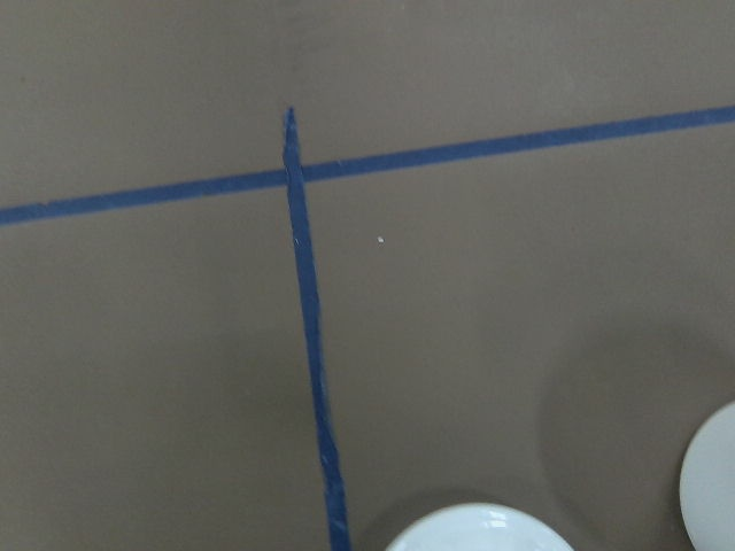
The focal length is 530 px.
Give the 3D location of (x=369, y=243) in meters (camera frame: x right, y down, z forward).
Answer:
(0.001, -0.018, 0.279)

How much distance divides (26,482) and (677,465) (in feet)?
1.055

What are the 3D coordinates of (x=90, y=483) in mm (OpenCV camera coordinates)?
(-135, 100, 259)

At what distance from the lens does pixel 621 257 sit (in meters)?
0.279

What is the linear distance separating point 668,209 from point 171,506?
11.63 inches

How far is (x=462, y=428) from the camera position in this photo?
0.264 m

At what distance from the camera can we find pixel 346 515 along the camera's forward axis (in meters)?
0.256

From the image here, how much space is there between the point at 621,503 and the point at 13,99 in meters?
0.385

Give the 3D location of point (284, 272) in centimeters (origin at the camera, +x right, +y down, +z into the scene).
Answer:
(-4.3, -0.3, 27.6)

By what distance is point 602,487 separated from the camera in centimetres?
26.3

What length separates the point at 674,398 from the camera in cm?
27.1

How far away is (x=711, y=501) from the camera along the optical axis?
0.258 metres

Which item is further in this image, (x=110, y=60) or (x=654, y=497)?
(x=110, y=60)

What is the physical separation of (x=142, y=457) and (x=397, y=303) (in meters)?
0.147

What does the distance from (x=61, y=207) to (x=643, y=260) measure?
1.012ft

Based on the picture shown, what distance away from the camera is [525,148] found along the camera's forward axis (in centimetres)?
28.9

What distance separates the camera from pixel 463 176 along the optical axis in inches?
11.26

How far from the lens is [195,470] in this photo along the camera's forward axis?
0.851 ft

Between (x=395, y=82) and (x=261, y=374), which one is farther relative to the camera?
(x=395, y=82)

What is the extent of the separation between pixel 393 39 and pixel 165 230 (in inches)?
6.44

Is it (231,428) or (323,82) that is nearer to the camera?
(231,428)
